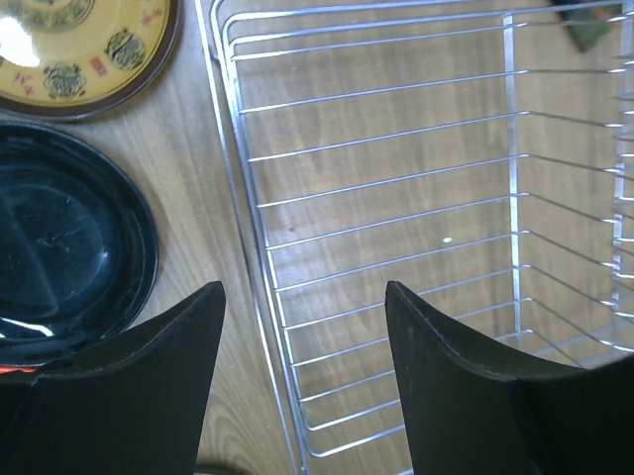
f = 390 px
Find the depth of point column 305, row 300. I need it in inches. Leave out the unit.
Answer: 12.0
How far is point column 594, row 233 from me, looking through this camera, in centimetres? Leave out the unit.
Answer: 36.6
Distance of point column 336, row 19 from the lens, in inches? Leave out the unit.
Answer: 10.5
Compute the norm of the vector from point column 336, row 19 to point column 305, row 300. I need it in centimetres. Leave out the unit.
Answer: 20.4
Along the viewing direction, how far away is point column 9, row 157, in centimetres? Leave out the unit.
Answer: 22.7
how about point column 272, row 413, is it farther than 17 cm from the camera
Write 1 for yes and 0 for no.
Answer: 1
